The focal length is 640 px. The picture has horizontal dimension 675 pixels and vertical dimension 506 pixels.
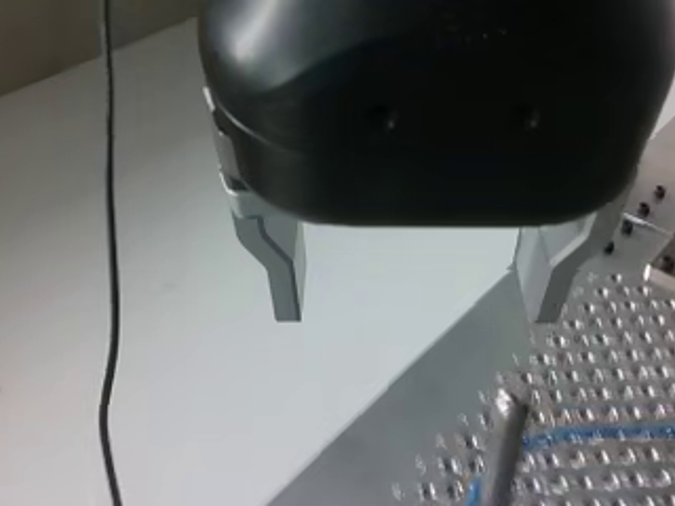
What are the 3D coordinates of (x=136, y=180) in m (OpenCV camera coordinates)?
(-0.522, -0.188, 1.705)

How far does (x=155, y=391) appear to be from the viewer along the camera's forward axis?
116.1 centimetres

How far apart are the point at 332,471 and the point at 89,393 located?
3.291 feet

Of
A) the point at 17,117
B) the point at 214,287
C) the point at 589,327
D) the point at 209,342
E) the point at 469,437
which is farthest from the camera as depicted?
the point at 17,117

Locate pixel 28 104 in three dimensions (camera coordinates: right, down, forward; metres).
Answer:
(-0.985, -0.474, 2.125)

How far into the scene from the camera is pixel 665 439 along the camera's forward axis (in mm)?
356

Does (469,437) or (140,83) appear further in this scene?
(140,83)

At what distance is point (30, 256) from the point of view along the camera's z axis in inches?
61.53

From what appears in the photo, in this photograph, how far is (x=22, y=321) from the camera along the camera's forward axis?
4.594ft

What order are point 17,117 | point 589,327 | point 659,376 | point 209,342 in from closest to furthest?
1. point 659,376
2. point 589,327
3. point 209,342
4. point 17,117

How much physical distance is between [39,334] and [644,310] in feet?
4.13

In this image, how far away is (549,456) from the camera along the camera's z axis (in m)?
0.35

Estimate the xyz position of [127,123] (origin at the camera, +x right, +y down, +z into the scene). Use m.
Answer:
(-0.614, -0.380, 1.936)

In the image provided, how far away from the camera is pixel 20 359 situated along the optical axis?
1.31m

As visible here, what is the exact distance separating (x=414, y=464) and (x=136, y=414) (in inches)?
34.54

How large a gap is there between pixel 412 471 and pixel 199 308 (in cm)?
101.4

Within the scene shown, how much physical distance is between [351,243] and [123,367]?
1.748 ft

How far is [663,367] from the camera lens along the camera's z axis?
0.39 m

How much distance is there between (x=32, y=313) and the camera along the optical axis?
141.6 centimetres

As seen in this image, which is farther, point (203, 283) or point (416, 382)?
point (203, 283)

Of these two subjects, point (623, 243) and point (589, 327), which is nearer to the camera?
point (589, 327)

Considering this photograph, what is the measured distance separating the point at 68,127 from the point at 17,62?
1.254 feet

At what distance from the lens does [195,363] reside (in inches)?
47.21
